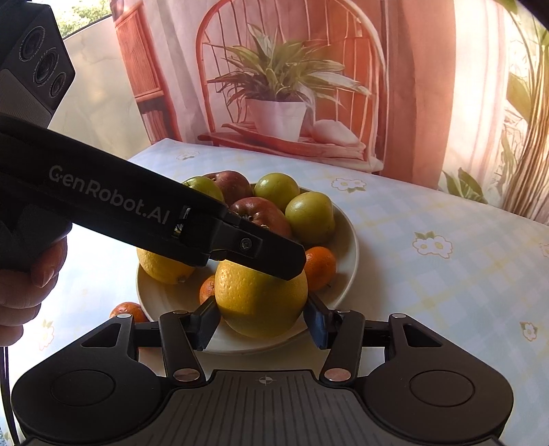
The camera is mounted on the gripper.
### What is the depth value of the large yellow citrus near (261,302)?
0.112 m

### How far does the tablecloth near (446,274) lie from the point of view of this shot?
0.186 m

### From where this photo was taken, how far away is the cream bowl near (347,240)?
0.206 m

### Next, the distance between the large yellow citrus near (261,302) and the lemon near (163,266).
0.114 m

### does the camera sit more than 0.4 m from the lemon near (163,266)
nope

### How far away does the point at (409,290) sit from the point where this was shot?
0.185 m

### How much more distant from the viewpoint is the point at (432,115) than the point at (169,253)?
0.241 m

